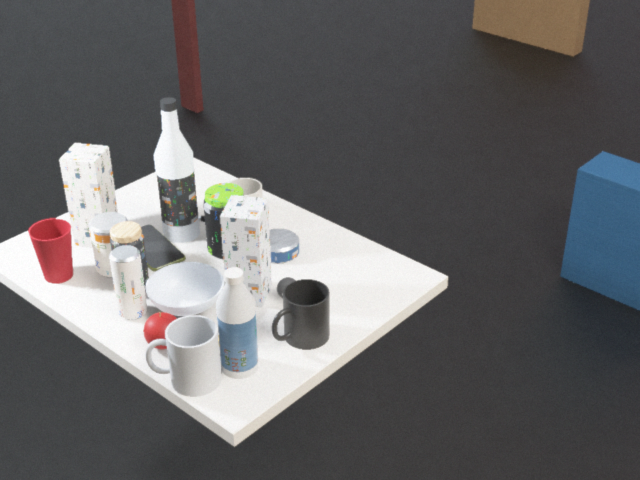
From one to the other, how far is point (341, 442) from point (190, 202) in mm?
862

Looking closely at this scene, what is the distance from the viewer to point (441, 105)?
13.556 ft

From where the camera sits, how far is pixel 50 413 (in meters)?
2.497

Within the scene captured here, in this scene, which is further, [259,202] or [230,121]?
[230,121]

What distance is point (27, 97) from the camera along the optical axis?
423.5 centimetres

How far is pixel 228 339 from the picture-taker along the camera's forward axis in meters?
1.511

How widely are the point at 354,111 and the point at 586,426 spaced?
2030 mm

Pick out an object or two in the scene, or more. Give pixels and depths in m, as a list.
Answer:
- can (283, 245): 1.832 m
- mug (190, 362): 1.478 m

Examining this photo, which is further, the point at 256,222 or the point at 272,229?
the point at 272,229

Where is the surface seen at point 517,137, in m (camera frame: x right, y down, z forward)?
(0.823, -0.427, 3.862)

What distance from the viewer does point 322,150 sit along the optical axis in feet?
12.385

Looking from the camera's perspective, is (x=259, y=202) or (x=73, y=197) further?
(x=73, y=197)

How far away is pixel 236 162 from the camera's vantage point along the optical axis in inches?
145.39

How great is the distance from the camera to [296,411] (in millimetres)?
2497

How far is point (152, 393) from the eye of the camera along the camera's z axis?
2.561 m

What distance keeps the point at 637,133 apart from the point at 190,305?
2.735 metres

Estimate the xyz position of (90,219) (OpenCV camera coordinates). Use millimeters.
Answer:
(-459, -41, 1854)

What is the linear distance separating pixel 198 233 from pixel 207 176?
0.254m
